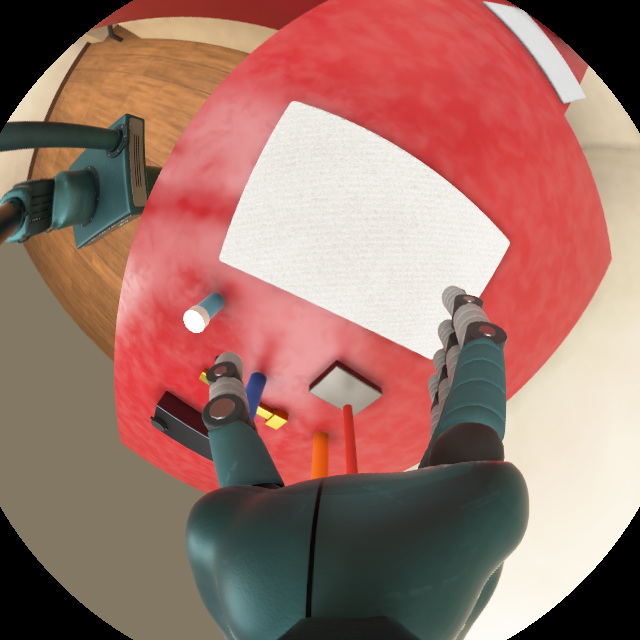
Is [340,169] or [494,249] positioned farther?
[494,249]

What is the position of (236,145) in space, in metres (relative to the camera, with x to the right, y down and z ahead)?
(-0.100, -0.209, 0.197)

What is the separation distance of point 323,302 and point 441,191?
0.201 metres

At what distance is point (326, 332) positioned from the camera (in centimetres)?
30.7

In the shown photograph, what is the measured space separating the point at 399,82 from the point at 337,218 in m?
0.211

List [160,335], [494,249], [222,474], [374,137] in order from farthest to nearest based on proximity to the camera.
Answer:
1. [160,335]
2. [494,249]
3. [374,137]
4. [222,474]

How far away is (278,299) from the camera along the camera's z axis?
287 mm

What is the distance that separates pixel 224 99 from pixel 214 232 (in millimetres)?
186

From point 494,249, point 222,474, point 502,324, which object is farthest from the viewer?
point 502,324

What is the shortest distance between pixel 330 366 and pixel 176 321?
25.6 cm

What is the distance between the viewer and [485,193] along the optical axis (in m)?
0.206

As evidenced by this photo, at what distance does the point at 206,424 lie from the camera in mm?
85

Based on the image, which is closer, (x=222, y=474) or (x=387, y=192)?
(x=222, y=474)

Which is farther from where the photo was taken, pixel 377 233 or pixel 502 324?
pixel 502 324

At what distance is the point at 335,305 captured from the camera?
27.5cm

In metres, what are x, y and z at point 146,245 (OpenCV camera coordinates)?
(-0.260, -0.112, 0.251)

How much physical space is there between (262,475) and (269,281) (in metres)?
0.229

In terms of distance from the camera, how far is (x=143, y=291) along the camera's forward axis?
285 millimetres

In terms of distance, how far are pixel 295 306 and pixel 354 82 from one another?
0.306 meters

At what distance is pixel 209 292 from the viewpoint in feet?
0.934

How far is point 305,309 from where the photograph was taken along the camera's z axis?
0.292 metres

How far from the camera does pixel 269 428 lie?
0.415 metres

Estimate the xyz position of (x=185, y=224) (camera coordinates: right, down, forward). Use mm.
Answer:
(-179, -127, 241)
